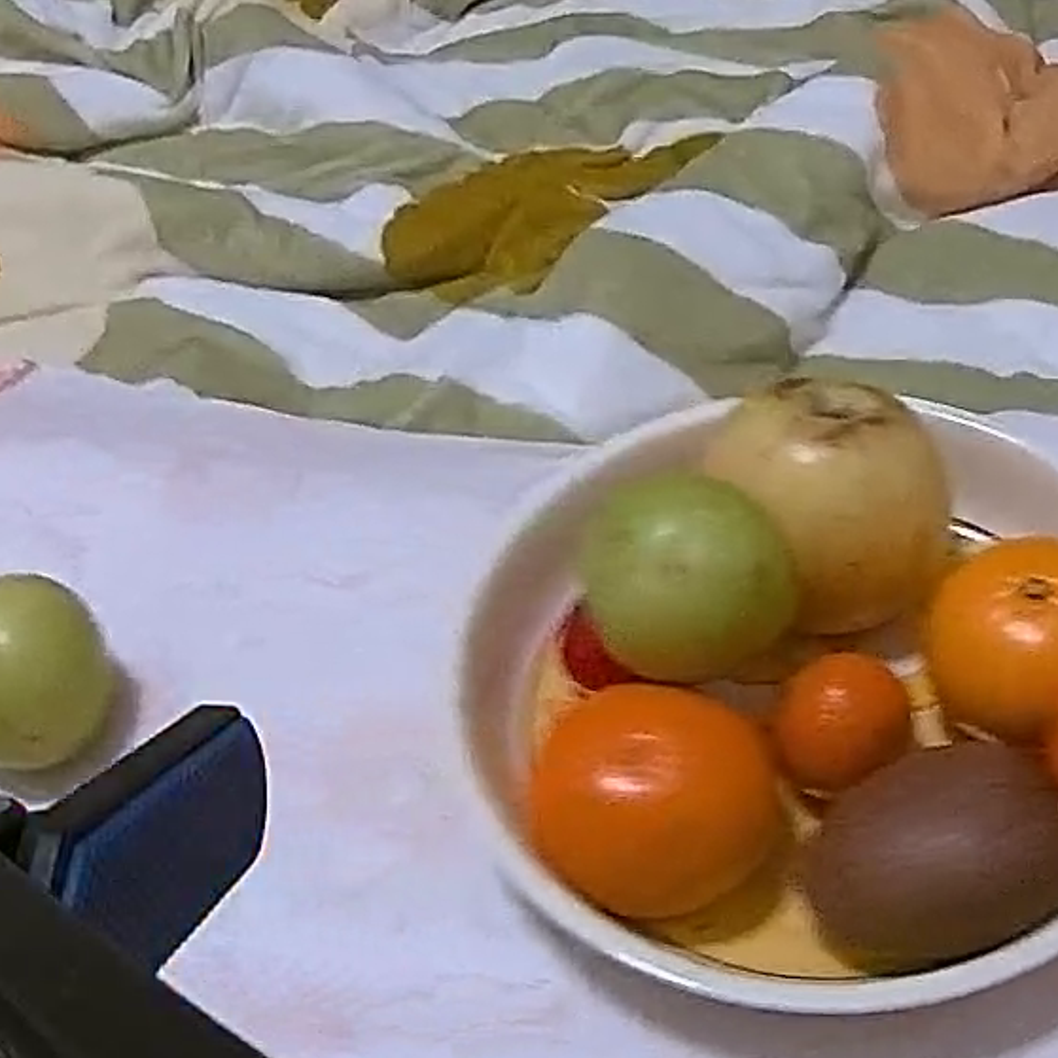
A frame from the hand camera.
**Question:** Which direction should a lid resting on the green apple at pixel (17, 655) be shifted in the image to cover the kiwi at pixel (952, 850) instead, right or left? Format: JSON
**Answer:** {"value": "right"}

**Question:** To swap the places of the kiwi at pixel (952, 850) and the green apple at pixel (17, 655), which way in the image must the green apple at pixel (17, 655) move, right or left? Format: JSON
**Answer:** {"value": "right"}

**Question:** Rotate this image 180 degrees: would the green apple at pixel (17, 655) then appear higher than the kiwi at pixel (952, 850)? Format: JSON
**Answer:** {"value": "no"}

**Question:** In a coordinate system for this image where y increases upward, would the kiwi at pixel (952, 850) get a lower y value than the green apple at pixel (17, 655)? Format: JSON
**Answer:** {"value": "yes"}

